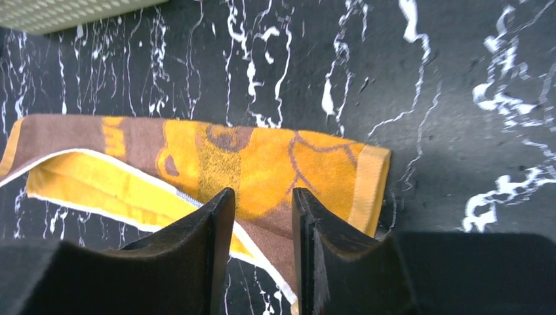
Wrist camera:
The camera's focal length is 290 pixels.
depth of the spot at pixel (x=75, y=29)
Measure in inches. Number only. 14.4
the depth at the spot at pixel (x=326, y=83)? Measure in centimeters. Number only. 21.7
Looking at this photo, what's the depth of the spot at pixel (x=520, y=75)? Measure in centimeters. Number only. 16.4
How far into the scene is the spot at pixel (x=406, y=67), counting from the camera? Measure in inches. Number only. 7.6
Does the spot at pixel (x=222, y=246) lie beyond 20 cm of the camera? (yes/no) No
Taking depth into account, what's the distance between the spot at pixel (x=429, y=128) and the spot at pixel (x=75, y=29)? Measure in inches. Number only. 17.0
